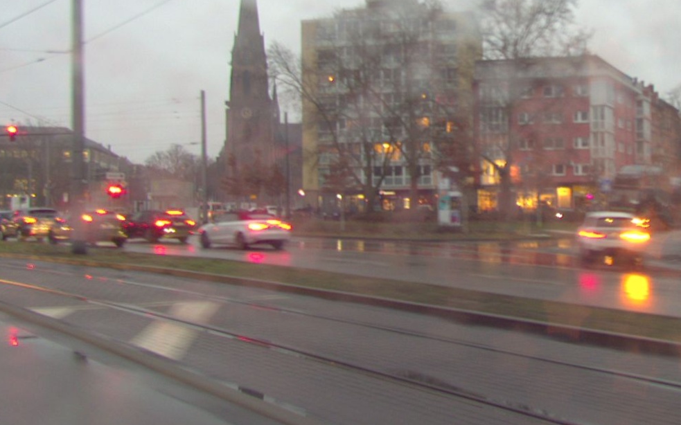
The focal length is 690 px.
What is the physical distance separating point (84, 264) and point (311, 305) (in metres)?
10.8

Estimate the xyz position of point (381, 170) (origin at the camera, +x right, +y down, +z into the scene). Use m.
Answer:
(4.80, -4.63, 78.64)

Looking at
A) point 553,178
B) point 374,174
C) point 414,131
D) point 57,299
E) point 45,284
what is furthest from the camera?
point 374,174

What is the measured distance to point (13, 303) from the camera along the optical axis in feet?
40.1

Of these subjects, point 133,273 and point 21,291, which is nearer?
point 21,291

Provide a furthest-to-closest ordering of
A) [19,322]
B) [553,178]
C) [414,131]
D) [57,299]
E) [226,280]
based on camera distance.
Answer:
[414,131] → [553,178] → [226,280] → [57,299] → [19,322]

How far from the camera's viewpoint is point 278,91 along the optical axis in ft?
205

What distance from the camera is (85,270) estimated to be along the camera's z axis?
18547 mm

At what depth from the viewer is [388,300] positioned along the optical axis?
33.3 feet

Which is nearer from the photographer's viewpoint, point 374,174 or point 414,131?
point 414,131

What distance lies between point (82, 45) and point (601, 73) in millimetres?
62682

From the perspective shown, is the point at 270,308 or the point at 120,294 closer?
the point at 270,308

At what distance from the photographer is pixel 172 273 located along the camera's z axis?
1579cm

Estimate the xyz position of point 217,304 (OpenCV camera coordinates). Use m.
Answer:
(-1.84, 1.37, 11.20)

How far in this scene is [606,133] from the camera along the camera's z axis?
72.1 m

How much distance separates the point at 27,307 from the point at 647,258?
14.5m

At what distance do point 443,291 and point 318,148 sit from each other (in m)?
55.5

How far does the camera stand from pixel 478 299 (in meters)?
10.2

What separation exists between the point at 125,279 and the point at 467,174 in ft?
71.8

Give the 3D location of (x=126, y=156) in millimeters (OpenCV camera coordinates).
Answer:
(-15258, -4057, 53682)

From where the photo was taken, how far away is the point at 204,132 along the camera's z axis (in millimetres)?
55399

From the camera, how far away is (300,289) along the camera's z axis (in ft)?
39.2

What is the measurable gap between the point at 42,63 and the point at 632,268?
19.0 meters
